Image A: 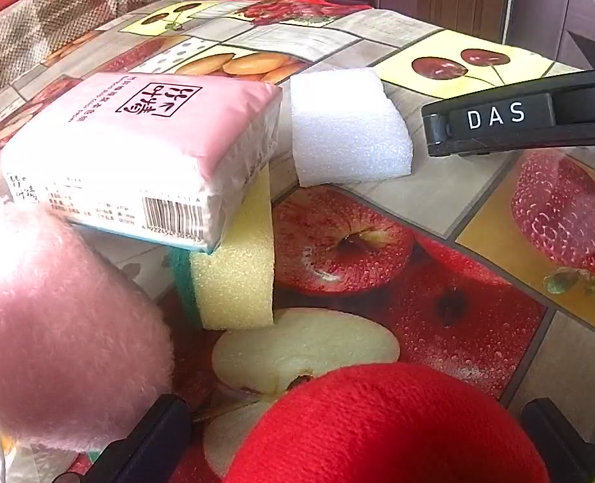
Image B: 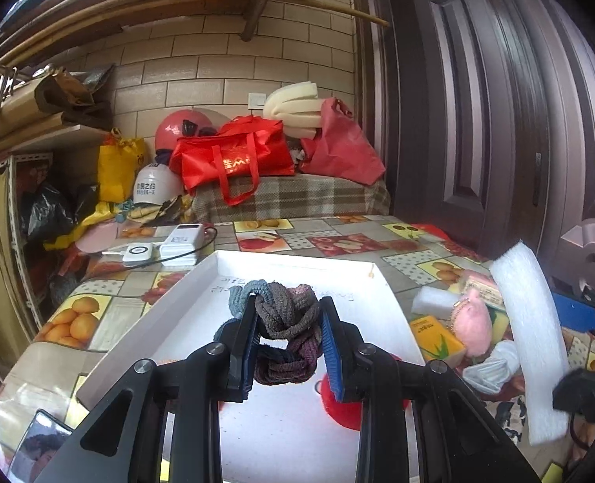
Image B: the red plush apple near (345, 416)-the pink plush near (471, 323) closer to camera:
The red plush apple
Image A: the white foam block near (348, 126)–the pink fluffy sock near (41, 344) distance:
14.1 cm
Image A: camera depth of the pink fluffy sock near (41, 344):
7.6 cm
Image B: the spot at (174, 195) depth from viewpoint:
79.8 cm
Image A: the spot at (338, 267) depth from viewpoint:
14.1 cm
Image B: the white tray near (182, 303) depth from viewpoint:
26.0 cm
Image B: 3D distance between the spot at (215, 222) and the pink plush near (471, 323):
75.3 cm
